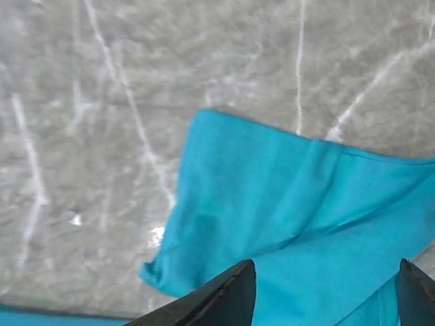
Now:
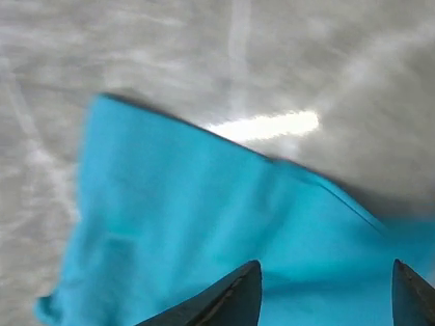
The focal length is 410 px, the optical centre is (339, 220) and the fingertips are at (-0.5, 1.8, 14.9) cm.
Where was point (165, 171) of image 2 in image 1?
[245, 159]
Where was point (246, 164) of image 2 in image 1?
[305, 148]
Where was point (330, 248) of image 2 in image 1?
[372, 195]
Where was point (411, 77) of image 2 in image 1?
[417, 77]
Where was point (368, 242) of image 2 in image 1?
[399, 186]
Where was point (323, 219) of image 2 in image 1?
[364, 177]
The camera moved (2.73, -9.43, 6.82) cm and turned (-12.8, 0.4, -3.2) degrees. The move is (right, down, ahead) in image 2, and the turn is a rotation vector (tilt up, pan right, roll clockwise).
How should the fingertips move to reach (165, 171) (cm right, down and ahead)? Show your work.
In image 1: (245, 159)
Lens distortion: small
With the camera's turn undone = (245, 159) rotated by (12.8, -0.4, 3.2) degrees = (242, 55)
Disparity in y = 55 - 171 = -116 px
Pixels from centre = 55 - 220 = -165 px
Depth = (focal length * move down - pixels from centre * move ahead) / disparity = (410 * (-9.43) - (-165) * 6.82) / (-116) = (-3866.3 - (-1125.3)) / (-116) = -2741 / (-116) = 23.6 cm
Right of the camera = (x - centre x) * depth / focal length = (165 - 339) * 23.6 / 410 = -10.0 cm
Down from the camera = (y - centre y) * depth / focal length = (171 - 220) * 23.6 / 410 = -2.8 cm
From the fingertips = (right, down, depth) - fingertips = (-10.0, -2.8, 23.6) - (-0.5, 1.8, 14.9) = (-9.5, -4.6, 8.7) cm
Between the fingers? no
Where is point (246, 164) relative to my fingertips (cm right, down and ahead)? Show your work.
In image 1: (305, 148)
Lens distortion: small
With the camera's turn undone = (305, 148) rotated by (12.8, -0.4, 3.2) degrees = (307, 46)
Disparity in y = 46 - 164 = -118 px
Pixels from centre = 46 - 220 = -174 px
Depth = (focal length * move down - pixels from centre * move ahead) / disparity = (410 * (-9.43) - (-174) * 6.82) / (-118) = (-3866.3 - (-1186.68)) / (-118) = -2679.62 / (-118) = 22.7 cm
Right of the camera = (x - centre x) * depth / focal length = (246 - 339) * 22.7 / 410 = -5.1 cm
Down from the camera = (y - centre y) * depth / focal length = (164 - 220) * 22.7 / 410 = -3.1 cm
From the fingertips = (right, down, depth) - fingertips = (-5.1, -3.1, 22.7) - (-0.5, 1.8, 14.9) = (-4.6, -4.9, 7.8) cm
Between the fingers? no
